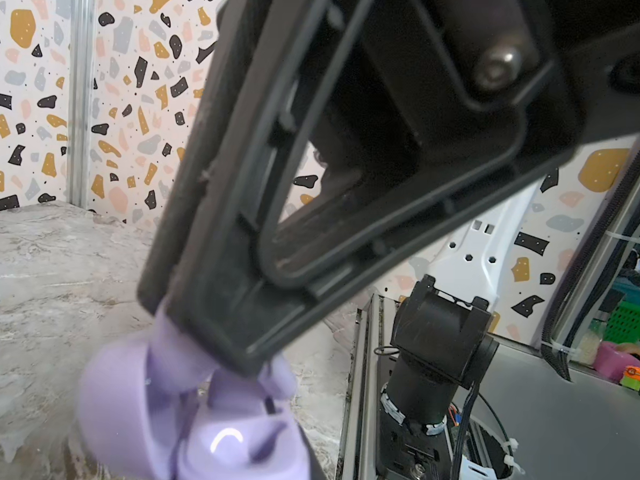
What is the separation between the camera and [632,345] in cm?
75.8

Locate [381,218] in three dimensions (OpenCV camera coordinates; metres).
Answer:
(0.010, -0.003, 0.066)

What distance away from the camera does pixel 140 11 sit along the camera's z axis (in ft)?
2.315

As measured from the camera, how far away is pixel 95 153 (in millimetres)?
784

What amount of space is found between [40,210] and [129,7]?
0.444 metres

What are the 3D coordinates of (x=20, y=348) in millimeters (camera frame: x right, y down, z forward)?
(-320, 109, 329)

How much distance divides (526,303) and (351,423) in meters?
0.456

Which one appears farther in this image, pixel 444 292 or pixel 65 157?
pixel 65 157

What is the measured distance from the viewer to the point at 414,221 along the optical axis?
0.072 m

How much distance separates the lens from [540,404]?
0.571m

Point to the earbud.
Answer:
[178,359]

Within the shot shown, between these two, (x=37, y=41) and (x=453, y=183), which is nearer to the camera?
(x=453, y=183)

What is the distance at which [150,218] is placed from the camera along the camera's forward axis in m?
0.805

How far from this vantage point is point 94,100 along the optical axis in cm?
75.4

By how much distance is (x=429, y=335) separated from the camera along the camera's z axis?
1.247 feet

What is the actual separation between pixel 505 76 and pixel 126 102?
0.864 meters

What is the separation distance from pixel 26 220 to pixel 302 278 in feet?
2.545

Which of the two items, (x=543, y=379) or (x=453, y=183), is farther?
(x=543, y=379)
